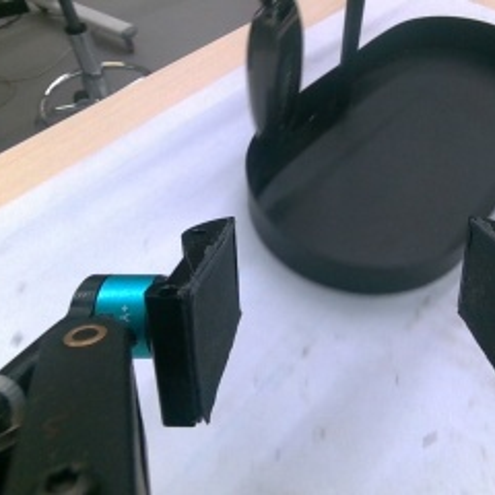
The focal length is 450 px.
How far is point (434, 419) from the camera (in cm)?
21.5
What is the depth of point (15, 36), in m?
1.513
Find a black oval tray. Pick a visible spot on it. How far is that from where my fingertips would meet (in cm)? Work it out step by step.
Where the fingertips would meet: at (349, 277), depth ~ 11.4 cm
Black oval tray: at (397, 159), depth ~ 32.5 cm
Ahead = object depth - fingertip depth = 32.5 - 11.4 = 21.1 cm
Right of the fingertips ~ 5.2 cm
Down from the fingertips ~ -7.1 cm
Distance = sqrt(ahead**2 + right**2 + down**2) = sqrt(21.1**2 + 5.2**2 + (-7.1)**2) = 22.9 cm
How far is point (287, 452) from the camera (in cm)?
20.3
